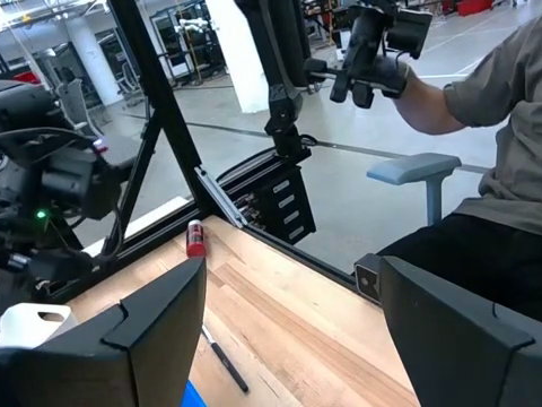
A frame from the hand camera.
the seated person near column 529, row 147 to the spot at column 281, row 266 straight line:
47.3 cm
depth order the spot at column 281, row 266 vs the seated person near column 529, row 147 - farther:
the seated person near column 529, row 147
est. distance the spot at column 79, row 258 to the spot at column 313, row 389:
30.2 cm
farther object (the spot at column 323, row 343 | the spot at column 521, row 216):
the spot at column 521, row 216
